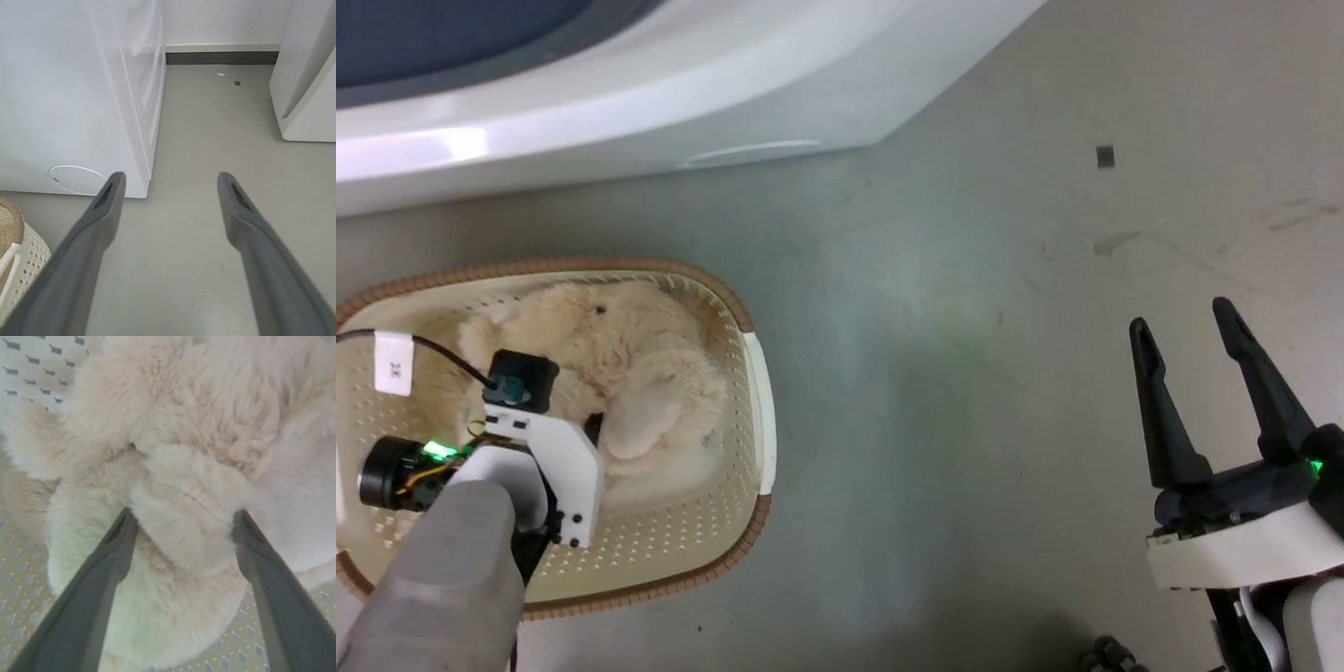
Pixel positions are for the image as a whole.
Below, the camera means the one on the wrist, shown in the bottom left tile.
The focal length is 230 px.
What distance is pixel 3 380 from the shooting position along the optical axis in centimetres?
12.7

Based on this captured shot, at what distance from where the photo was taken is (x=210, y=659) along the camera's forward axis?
0.163m

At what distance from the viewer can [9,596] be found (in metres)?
0.171

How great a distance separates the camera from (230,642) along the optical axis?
0.165 m

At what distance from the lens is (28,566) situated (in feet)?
0.629

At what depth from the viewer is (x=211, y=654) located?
0.165m

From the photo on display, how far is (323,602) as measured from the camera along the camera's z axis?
156 mm
